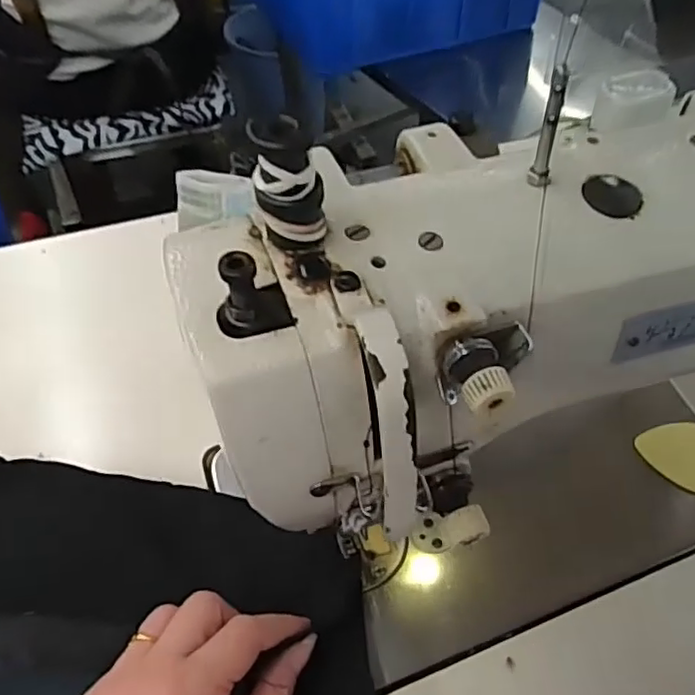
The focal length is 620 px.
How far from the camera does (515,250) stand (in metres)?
0.196

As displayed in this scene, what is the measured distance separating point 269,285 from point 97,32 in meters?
1.016

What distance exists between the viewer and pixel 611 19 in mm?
594

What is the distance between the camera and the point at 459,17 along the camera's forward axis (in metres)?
1.263

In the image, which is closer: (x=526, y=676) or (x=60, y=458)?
(x=526, y=676)

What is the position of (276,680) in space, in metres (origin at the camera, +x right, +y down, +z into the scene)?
(-0.032, 0.159, 0.282)

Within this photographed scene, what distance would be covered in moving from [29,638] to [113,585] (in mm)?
43

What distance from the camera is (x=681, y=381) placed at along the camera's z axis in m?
0.408

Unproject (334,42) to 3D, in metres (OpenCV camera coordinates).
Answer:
(-0.007, -0.534, 1.212)

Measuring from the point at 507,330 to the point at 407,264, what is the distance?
0.124 feet

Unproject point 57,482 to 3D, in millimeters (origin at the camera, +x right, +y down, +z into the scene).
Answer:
(-162, 82, 376)

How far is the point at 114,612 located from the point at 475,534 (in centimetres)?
21.0

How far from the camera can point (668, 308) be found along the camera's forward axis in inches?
8.34

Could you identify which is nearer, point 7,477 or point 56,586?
point 56,586

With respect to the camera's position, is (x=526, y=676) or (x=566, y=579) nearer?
(x=526, y=676)

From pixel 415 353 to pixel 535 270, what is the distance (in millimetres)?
47

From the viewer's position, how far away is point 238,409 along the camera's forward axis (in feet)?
0.622

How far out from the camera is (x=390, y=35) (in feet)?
4.067

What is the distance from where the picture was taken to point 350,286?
0.624 ft

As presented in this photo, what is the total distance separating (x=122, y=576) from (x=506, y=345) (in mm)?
262

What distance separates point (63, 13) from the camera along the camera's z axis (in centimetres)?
101.3
